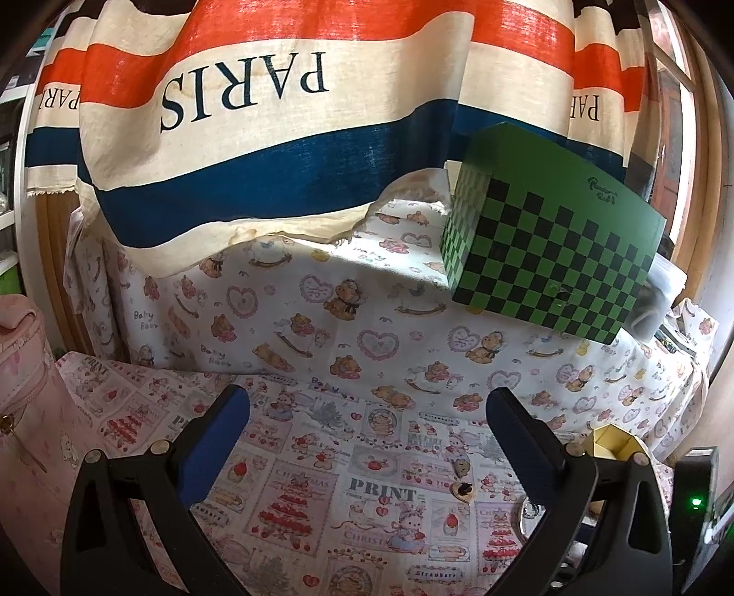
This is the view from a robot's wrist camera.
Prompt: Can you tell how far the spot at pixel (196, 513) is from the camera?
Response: About 5.4 inches.

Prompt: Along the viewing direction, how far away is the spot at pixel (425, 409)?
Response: About 10.8 inches.

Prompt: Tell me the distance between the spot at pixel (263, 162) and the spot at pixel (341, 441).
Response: About 9.1 inches.

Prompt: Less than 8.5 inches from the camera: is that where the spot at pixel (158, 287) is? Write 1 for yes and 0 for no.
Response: 0

